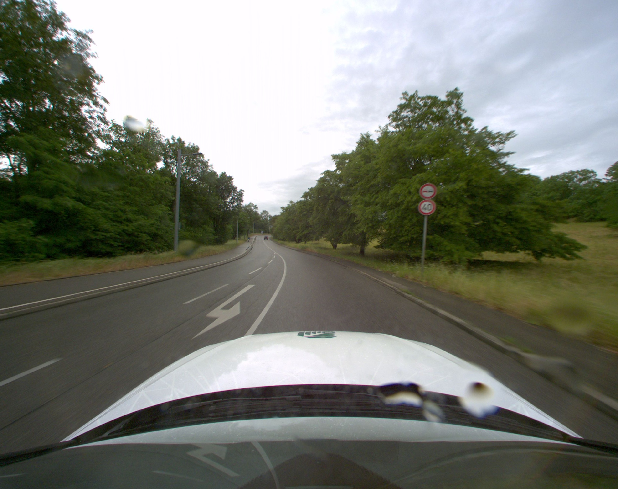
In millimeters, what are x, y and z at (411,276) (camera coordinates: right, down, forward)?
(3879, 1307, 9114)

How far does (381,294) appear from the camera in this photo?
696 centimetres

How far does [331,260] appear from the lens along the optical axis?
63.4 ft

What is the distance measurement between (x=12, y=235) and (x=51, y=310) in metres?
6.37

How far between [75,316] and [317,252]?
1040 inches

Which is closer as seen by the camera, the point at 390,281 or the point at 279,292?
the point at 279,292

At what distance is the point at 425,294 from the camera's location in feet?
21.0

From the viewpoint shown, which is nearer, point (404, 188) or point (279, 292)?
point (279, 292)

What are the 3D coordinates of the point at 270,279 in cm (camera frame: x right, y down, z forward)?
(-182, 155, 989)

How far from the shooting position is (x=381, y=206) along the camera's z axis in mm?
14693

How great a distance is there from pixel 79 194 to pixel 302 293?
1528 cm

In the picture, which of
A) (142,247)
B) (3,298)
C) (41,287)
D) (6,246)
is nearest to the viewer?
(3,298)

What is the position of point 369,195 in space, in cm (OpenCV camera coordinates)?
(388, -323, 1609)

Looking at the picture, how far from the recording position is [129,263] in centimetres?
1250

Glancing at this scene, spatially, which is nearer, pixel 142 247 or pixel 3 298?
pixel 3 298

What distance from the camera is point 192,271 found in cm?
1281

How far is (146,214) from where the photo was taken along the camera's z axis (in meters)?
18.0

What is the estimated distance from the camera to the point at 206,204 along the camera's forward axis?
3547 cm

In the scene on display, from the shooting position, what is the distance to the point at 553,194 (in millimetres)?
64936

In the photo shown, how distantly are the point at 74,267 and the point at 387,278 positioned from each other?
44.0 ft

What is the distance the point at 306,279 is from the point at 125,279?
750 cm

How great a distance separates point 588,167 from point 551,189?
29.1 ft

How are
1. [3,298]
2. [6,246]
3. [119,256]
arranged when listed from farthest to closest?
[119,256] → [6,246] → [3,298]
